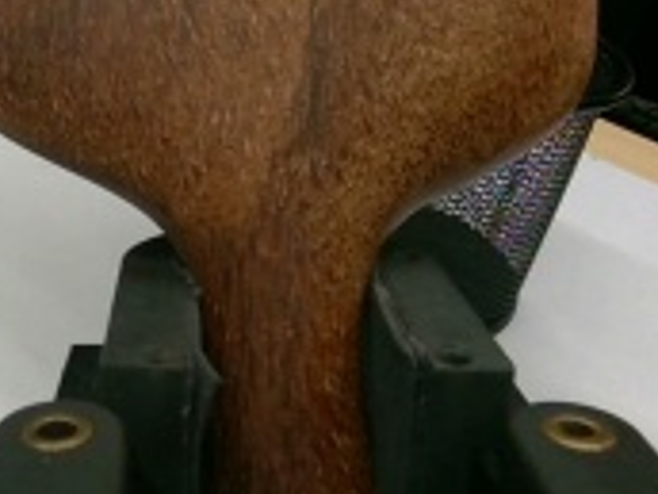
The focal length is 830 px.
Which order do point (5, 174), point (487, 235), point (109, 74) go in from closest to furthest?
point (109, 74) → point (487, 235) → point (5, 174)

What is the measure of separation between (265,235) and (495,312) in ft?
0.782

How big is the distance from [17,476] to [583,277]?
0.321 m

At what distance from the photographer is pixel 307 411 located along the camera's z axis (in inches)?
3.03

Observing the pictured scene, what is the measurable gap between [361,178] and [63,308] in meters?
0.216

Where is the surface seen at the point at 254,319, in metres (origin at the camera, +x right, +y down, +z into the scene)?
(-0.007, 0.007, 0.075)

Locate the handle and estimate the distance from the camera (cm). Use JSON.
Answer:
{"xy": [285, 426], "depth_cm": 7.7}

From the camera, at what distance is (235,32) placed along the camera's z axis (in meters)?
0.074

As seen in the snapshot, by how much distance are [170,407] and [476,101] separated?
0.133 ft

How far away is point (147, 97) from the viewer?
73mm

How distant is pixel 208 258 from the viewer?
7.5cm

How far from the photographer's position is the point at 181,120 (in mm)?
74

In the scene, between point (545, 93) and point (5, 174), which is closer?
point (545, 93)

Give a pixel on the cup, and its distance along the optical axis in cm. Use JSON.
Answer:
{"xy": [518, 204], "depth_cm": 26.8}

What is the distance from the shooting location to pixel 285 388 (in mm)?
76

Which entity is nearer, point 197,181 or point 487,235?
point 197,181

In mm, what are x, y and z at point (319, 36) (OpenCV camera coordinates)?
(-1, -19, 75)

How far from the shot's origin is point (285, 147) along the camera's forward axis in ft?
0.245

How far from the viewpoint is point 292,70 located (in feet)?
0.246
